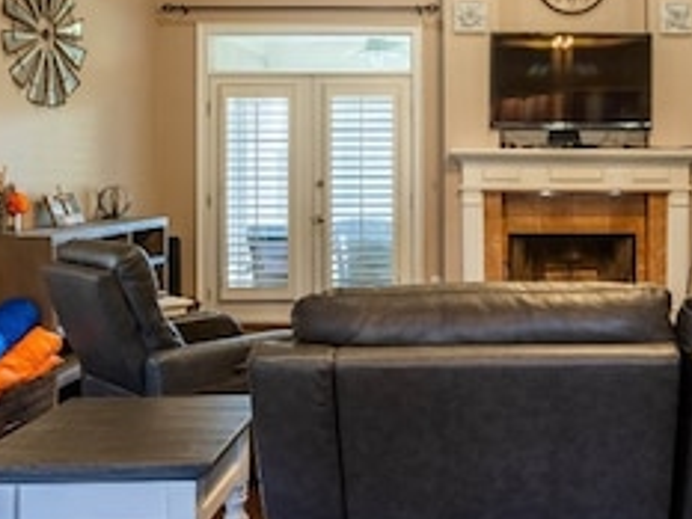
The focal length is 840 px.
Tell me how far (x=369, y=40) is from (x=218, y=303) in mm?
2333

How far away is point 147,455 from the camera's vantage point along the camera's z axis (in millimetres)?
2103

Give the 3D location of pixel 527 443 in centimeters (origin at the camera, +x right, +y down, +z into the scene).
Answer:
(39, 38, 177)

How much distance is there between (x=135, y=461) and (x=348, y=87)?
15.6ft

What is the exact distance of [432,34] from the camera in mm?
6257

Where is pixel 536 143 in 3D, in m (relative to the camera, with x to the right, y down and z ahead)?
(1.41, -0.85, 6.01)

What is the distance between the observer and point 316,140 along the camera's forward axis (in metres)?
6.60

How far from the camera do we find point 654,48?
5781 millimetres

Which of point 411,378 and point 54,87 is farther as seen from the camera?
point 54,87

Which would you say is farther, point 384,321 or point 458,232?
point 458,232

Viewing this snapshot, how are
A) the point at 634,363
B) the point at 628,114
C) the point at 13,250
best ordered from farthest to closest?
the point at 628,114, the point at 13,250, the point at 634,363

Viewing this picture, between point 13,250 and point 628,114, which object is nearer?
point 13,250

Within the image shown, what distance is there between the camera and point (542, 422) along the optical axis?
175 centimetres

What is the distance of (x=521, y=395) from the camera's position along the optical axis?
1736mm

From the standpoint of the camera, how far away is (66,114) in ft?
18.1

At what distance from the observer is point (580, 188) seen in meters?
5.83

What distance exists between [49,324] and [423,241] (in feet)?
8.93

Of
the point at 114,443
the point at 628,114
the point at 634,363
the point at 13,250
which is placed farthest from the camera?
the point at 628,114

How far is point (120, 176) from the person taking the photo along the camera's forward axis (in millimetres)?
6252

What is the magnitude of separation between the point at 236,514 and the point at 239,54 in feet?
15.7

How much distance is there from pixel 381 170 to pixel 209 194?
1.33m

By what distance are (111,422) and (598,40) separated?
4639 mm

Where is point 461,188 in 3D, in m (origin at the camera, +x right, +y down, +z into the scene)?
(0.86, -0.52, 6.09)
